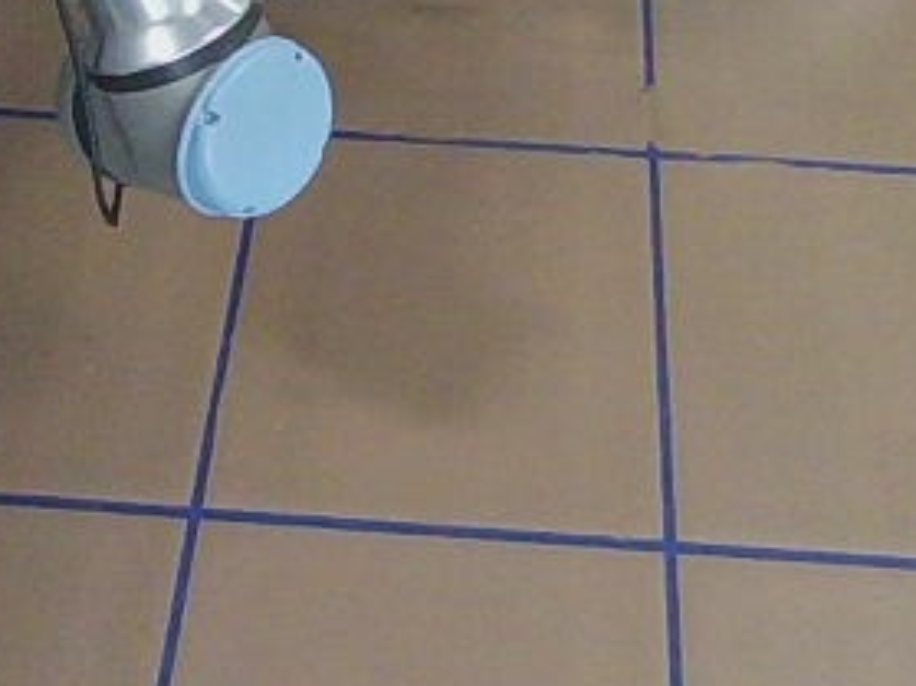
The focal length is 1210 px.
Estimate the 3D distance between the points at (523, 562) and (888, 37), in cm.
71.7
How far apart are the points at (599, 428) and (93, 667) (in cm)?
46.0
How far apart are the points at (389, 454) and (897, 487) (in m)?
0.437
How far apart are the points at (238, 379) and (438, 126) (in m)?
0.340
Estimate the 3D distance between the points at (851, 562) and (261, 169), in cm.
60.7
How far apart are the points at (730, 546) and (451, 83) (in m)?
0.545
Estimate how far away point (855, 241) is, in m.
1.182
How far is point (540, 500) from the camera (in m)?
1.031
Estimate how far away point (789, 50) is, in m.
1.321
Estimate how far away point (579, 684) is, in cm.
94.5
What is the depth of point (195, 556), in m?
1.003
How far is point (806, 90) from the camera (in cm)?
128.4
